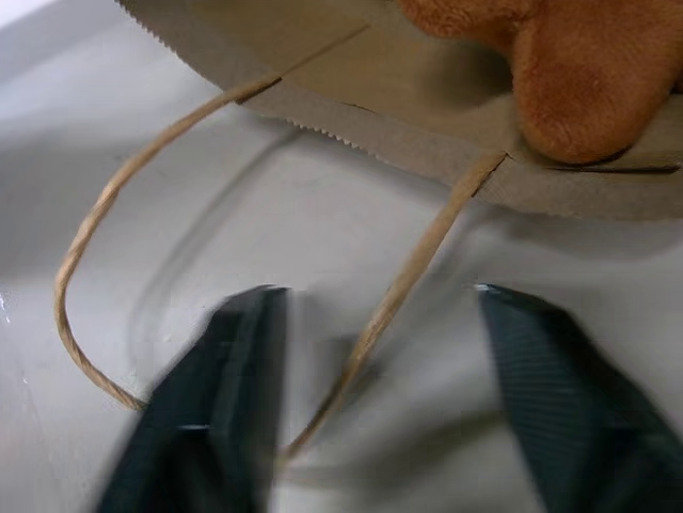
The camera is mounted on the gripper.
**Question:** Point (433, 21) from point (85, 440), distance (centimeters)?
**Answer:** 13.5 centimeters

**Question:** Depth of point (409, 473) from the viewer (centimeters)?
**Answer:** 9.2 centimeters

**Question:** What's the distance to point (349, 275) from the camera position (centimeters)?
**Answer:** 11.7 centimeters

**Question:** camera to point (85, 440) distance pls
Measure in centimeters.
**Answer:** 11.2 centimeters

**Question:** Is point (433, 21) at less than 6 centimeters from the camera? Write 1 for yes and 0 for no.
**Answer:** 0

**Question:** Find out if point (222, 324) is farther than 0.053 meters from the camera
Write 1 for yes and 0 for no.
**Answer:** 1

